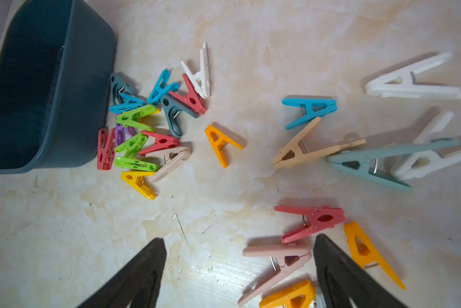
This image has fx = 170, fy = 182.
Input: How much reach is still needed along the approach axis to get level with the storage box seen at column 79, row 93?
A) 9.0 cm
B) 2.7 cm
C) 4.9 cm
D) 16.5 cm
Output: D
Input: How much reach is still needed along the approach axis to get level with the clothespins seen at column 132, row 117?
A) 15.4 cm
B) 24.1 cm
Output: A
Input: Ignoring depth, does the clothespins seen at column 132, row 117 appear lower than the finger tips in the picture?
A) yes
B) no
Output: B
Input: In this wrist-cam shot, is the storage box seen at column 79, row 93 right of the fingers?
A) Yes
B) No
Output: B
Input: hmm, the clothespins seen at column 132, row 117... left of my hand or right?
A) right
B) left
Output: B
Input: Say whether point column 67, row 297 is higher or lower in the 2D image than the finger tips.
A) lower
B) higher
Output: A
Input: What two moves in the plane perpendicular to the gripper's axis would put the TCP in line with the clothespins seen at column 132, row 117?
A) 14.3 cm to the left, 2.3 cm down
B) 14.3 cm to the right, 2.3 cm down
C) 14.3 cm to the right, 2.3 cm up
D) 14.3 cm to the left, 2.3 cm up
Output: D
